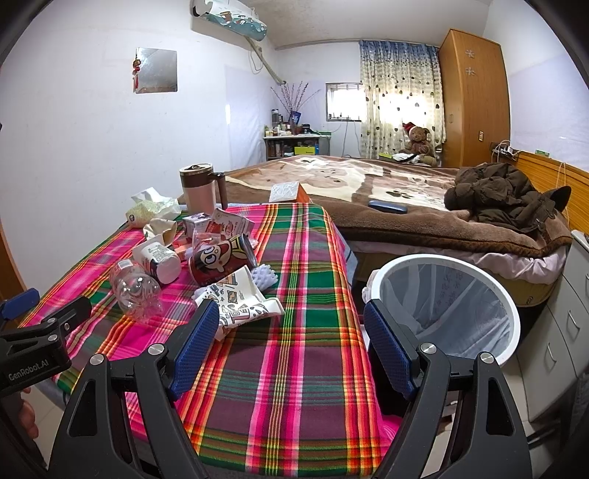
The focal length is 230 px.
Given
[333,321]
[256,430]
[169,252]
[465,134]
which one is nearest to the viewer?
[256,430]

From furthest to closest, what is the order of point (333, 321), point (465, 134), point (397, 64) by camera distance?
point (397, 64)
point (465, 134)
point (333, 321)

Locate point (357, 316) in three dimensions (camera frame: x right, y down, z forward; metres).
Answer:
(0.082, 0.085, 0.254)

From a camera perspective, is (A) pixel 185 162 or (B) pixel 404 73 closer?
(A) pixel 185 162

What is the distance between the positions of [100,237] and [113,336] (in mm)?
1262

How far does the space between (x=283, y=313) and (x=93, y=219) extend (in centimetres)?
139.8

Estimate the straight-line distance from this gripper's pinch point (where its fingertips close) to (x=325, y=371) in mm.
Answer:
101

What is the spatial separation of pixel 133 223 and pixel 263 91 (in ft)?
8.315

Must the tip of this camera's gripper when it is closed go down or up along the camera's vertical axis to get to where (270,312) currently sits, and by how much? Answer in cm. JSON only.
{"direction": "down", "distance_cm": 3.1}

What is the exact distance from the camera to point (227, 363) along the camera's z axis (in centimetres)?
19.3

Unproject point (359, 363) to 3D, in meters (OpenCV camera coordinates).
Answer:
(0.067, 0.112, 0.187)

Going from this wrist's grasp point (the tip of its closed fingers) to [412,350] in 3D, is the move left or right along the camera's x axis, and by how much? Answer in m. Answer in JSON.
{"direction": "right", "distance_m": 0.044}

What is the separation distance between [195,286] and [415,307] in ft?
1.252

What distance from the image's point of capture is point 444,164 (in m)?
2.019

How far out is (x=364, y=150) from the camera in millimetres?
2461

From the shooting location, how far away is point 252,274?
0.287 meters

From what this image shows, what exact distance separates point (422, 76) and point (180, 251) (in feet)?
9.644

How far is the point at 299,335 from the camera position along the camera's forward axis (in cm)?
22.4

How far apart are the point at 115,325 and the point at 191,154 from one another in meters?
1.722

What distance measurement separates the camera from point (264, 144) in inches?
100.96

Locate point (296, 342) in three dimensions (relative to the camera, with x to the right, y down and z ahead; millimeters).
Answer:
(8, 99, 216)

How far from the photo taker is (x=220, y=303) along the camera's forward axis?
234 mm

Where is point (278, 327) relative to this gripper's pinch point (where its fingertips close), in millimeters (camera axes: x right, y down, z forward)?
(-12, 52, 107)

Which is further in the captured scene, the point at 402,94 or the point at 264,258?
the point at 402,94

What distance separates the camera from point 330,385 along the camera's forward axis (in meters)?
0.169

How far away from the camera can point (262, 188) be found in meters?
0.963

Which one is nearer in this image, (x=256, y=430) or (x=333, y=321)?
(x=256, y=430)
